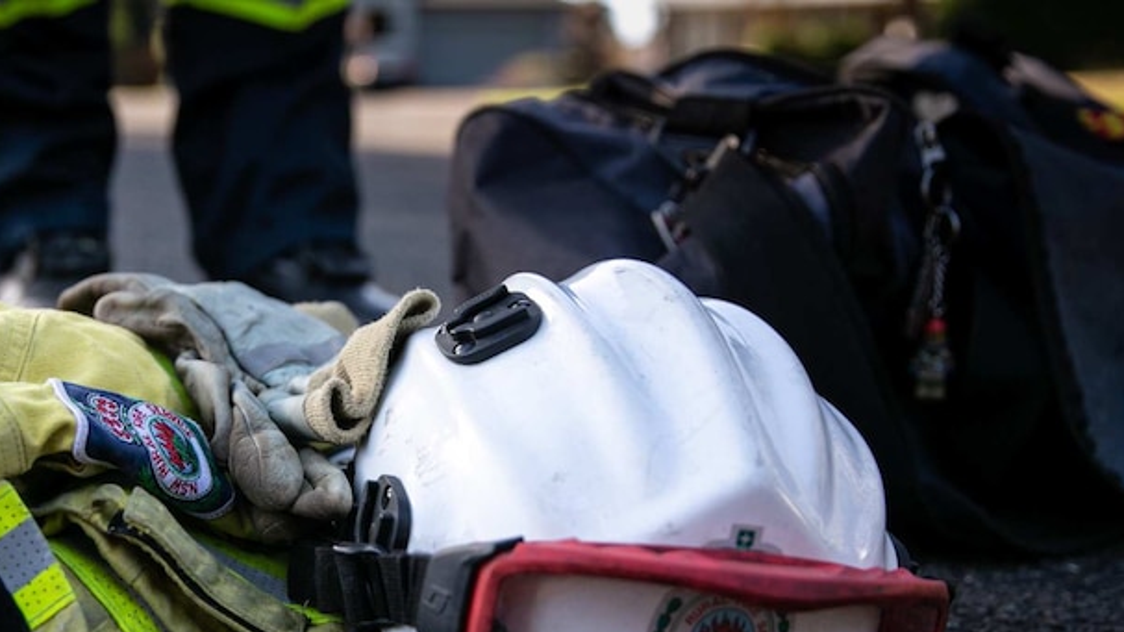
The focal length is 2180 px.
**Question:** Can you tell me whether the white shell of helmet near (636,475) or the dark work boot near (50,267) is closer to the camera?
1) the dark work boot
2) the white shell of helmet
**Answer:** 2

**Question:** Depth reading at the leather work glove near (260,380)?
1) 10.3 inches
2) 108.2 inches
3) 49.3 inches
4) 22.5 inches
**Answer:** 3

